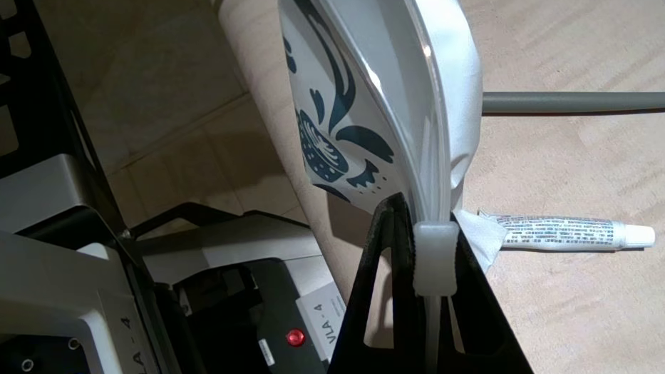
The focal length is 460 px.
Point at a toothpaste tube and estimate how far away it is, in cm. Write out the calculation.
Location: (570, 234)
Edges: (504, 232), (654, 238)
Span in the image = √((654 − 504)² + (238 − 232)²) = 150 px
Actual span ≈ 6.3 cm
Distance = focal length × actual span / span in the image = 460 × 6.3 / 150 = 19.3 cm
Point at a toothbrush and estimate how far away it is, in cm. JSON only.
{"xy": [628, 102], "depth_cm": 21.4}
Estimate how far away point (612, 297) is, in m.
0.197
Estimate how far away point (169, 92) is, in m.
1.213
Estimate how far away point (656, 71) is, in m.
0.222
